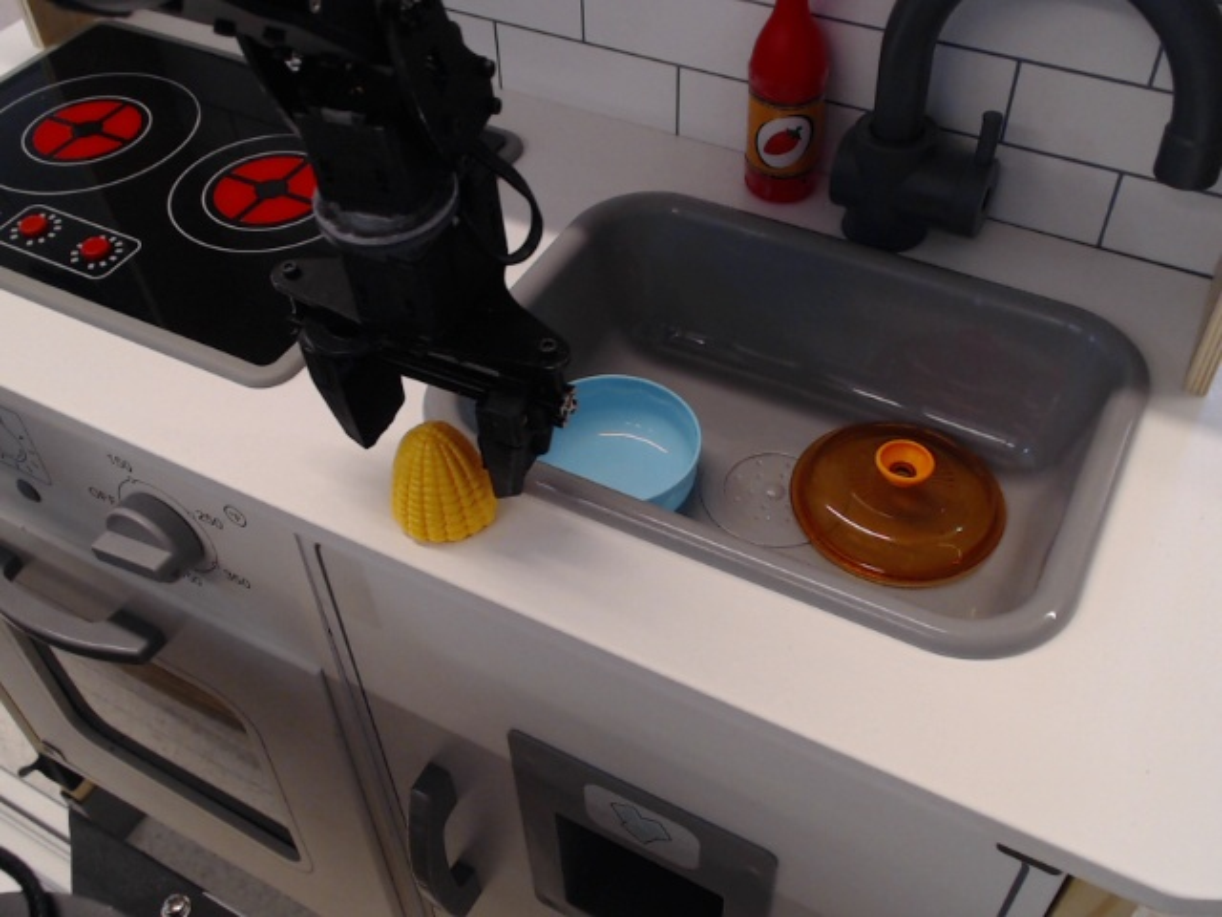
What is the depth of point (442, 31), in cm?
27.9
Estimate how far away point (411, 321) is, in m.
0.34
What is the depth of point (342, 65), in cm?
29.5
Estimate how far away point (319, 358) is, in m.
0.37
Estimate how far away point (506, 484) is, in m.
0.38
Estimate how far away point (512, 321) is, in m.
0.35
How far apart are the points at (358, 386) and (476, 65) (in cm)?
12.5
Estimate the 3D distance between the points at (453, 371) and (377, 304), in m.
0.03
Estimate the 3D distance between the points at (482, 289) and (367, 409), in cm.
6.9
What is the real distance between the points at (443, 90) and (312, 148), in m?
0.04
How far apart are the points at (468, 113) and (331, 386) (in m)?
0.11
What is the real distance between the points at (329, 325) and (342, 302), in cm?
1.5
